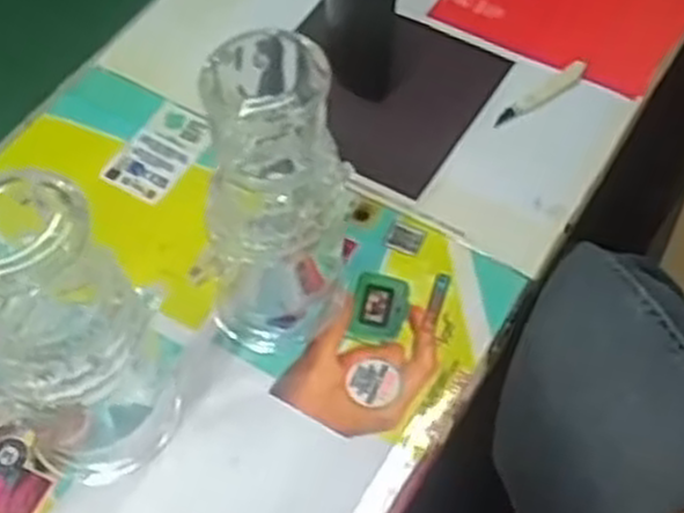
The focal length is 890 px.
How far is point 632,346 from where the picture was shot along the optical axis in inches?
19.87

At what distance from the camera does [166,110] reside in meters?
0.582

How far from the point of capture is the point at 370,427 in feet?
1.538

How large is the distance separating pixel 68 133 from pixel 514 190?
0.287m

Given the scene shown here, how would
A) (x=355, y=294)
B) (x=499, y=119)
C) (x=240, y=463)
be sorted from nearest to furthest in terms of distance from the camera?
(x=240, y=463) → (x=355, y=294) → (x=499, y=119)

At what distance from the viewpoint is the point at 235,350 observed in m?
0.491

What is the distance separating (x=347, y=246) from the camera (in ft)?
1.737

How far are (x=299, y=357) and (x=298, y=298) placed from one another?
0.108 ft

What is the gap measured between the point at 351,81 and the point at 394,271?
0.504 feet

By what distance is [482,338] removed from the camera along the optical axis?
0.499m

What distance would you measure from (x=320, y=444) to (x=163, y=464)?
0.081 m

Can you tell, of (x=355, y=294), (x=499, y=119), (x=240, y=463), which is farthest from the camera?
(x=499, y=119)

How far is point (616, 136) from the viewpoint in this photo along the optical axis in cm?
58.2

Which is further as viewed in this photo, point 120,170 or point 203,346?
point 120,170

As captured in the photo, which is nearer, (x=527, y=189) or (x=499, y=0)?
(x=527, y=189)

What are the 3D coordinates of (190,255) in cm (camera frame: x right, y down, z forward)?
(-9.1, -0.1, 52.9)

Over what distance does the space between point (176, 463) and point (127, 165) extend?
20.5 cm

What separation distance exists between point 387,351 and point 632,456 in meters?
0.143

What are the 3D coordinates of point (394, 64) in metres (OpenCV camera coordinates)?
(0.035, -0.132, 0.618)

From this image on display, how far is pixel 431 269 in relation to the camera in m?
0.523

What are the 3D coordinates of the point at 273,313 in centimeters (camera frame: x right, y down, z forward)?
(-3.7, 3.0, 47.7)

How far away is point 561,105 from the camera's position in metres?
0.593

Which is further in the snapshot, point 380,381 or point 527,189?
point 527,189
